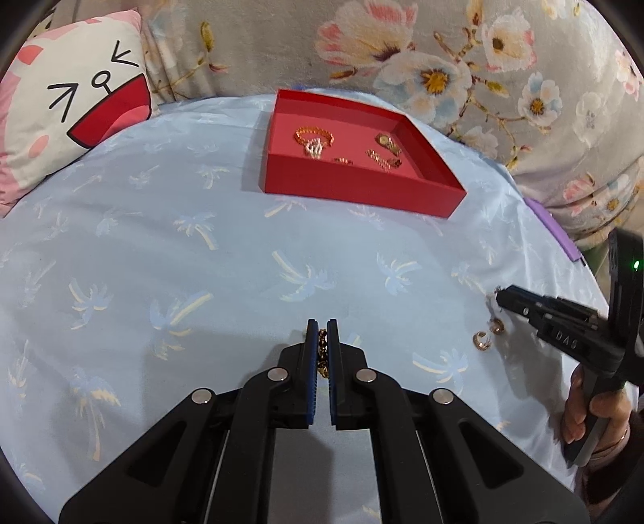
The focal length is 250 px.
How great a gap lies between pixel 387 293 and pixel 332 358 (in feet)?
0.365

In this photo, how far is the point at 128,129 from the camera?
270 millimetres

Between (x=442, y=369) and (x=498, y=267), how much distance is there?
0.190 meters

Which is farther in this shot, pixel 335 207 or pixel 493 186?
pixel 493 186

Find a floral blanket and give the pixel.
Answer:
[442,60]

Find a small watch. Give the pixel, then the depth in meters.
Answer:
(387, 142), 0.376 meters

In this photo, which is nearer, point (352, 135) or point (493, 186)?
point (352, 135)

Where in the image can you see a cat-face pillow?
(76, 117)

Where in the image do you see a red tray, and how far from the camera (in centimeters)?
(354, 187), 24.8 centimeters

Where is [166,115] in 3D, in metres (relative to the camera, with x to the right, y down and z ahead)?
(-0.258, -0.241, 0.295)

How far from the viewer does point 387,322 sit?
0.168 metres

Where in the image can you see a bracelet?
(314, 136)

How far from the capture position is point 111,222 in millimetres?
166

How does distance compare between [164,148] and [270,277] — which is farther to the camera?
[164,148]

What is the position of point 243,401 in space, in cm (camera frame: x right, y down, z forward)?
(-2.2, 4.0, 6.0)

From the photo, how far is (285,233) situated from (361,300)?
0.085 m

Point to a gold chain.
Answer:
(323, 350)

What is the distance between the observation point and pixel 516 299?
0.575 ft

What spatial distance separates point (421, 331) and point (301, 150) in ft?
0.874

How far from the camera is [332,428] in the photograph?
0.111 metres

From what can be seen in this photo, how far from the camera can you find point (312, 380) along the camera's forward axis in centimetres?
7.5

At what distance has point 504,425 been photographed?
0.389ft

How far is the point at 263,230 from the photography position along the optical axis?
0.204 m
